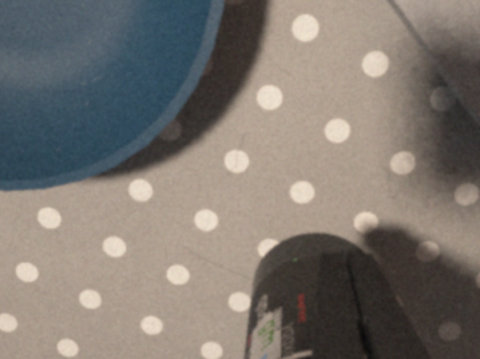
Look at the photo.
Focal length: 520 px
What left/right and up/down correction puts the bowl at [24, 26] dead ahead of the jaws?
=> 3.6 inches left, then 2.1 inches up.
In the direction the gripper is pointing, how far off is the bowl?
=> 1.6 inches.
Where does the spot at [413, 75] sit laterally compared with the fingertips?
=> 1.0 inches right.
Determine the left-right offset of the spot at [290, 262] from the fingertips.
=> 0.5 inches left.
